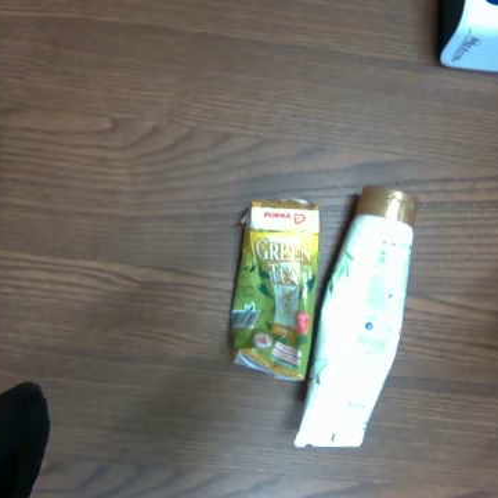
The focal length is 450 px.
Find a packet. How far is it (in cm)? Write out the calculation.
Pixel: (275, 289)
Endpoints: (265, 373), (286, 201)
Apparent size = √((286 − 265)² + (373 − 201)²) = 173 px
Real size ≈ 13.0 cm
Depth = focal length × real size / apparent size = 450 × 13.0 / 173 = 33.8 cm
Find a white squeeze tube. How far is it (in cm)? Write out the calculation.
Pixel: (364, 302)
Endpoints: (333, 445), (390, 189)
Apparent size = √((390 − 333)² + (445 − 189)²) = 262 px
Real size ≈ 20.5 cm
Depth = focal length × real size / apparent size = 450 × 20.5 / 262 = 35.2 cm
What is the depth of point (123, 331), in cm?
36.9
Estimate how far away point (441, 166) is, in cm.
40.7
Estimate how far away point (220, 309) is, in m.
0.38
